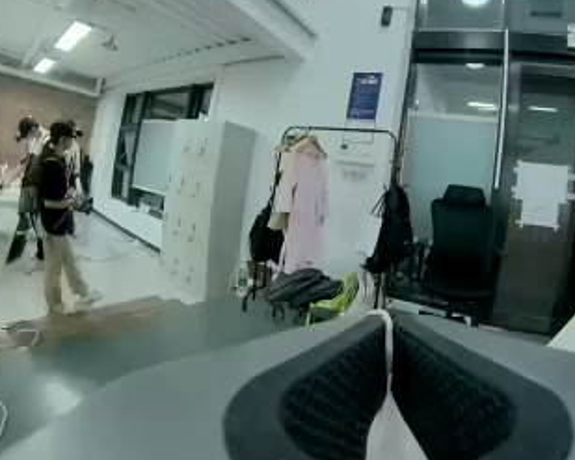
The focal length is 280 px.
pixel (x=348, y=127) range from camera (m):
2.42
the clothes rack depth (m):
2.39
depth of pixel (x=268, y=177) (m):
3.02
